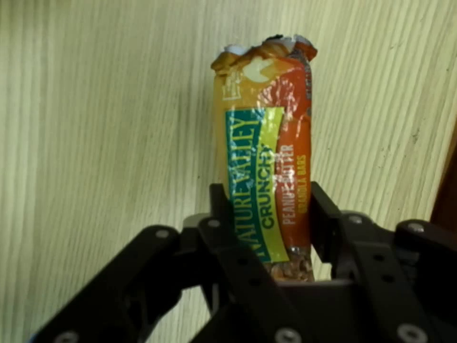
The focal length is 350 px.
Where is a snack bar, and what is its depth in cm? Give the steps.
Location: (267, 157)
Edges: (216, 156), (310, 158)
Apparent size = sqrt((310 - 216)**2 + (158 - 156)**2) = 94 px
Real size ~ 4.0 cm
Distance from the camera = focal length * real size / apparent size = 350 * 4.0 / 94 = 14.9 cm
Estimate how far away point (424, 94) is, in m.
0.243
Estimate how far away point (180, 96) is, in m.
0.222
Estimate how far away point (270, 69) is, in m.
0.138
